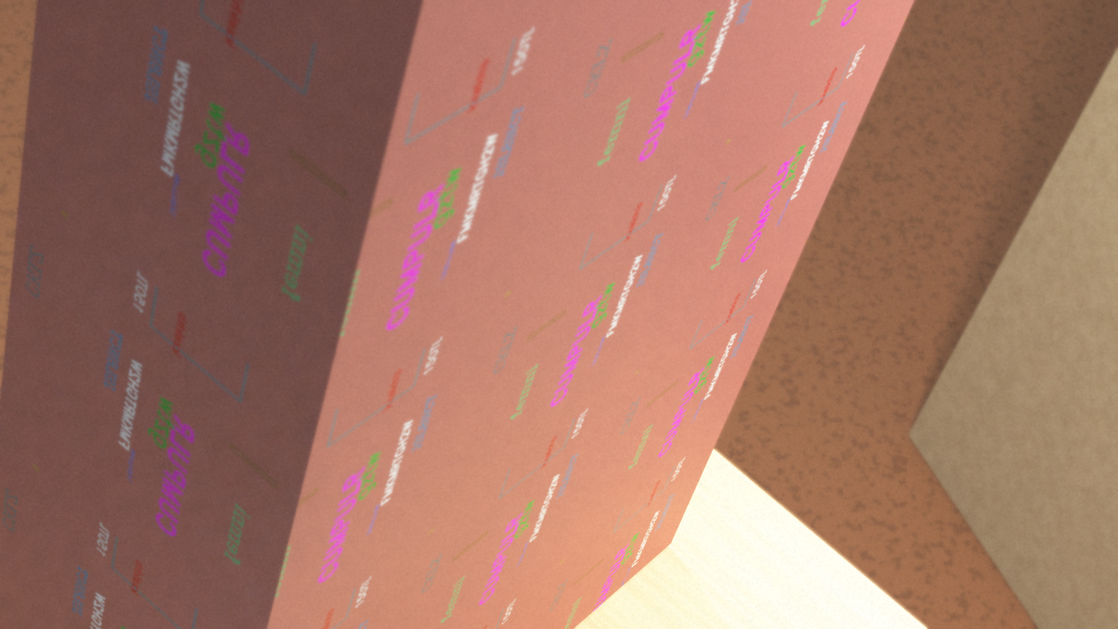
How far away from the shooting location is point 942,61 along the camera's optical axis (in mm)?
3171

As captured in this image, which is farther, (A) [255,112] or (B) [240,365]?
(B) [240,365]

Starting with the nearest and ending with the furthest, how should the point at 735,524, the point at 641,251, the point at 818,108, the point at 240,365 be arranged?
the point at 240,365, the point at 641,251, the point at 818,108, the point at 735,524

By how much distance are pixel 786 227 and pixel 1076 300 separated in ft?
6.424

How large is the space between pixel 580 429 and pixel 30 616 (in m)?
0.101

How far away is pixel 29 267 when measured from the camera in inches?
12.79

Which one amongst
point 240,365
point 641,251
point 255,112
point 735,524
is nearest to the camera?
point 255,112

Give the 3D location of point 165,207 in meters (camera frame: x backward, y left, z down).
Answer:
(-0.296, 0.053, -0.014)

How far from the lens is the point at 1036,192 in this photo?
3.010 metres

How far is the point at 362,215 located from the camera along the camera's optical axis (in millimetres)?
269

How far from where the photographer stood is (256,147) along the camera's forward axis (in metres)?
0.277

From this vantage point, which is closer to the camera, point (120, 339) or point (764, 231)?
point (120, 339)

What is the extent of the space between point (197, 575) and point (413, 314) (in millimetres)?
64

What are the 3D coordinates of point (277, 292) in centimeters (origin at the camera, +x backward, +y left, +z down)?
(-28.8, 3.7, -0.3)

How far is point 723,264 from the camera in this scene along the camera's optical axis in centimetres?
40.0

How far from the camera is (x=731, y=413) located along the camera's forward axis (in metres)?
2.575

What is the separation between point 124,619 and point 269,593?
4.3 centimetres

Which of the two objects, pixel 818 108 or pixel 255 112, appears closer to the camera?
pixel 255 112

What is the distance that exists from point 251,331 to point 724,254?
125mm

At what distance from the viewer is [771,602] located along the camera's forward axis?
1.643 feet

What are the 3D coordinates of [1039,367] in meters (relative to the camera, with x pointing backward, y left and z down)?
(-2.382, -0.523, 0.058)

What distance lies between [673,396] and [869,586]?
10.7 cm

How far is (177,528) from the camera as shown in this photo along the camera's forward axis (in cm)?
33.2
